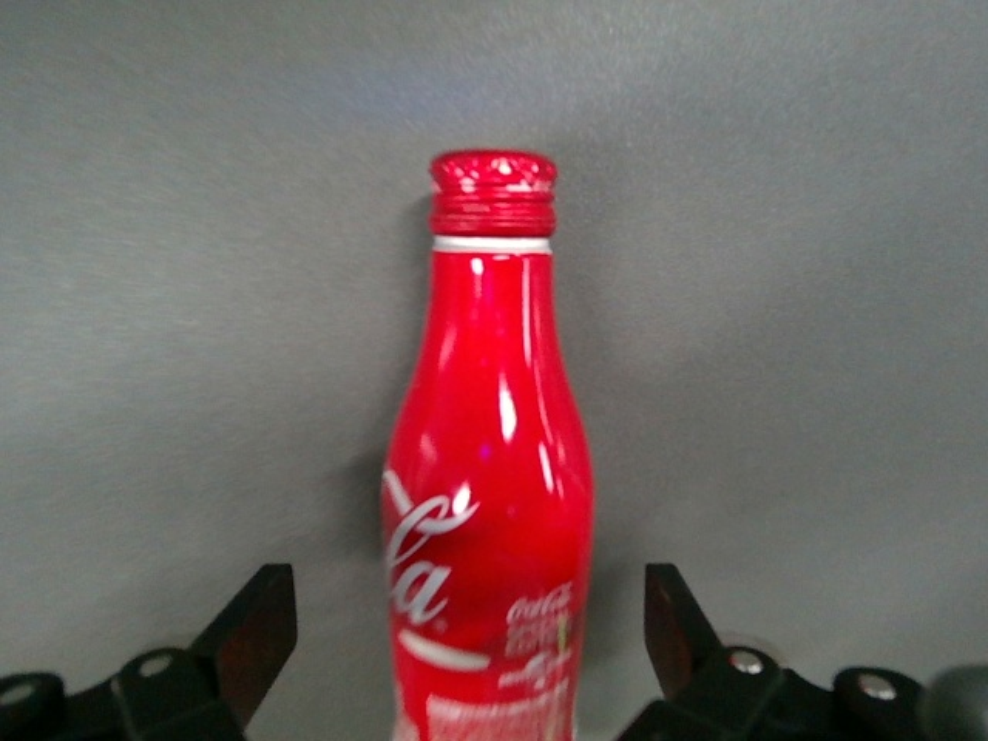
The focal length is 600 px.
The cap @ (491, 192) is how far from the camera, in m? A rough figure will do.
About 0.12 metres.
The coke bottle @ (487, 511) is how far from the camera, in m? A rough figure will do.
About 0.12 metres.
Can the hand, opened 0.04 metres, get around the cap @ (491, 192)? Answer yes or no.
yes
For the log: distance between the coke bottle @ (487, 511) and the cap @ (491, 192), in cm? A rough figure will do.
Straight line: 6 centimetres.
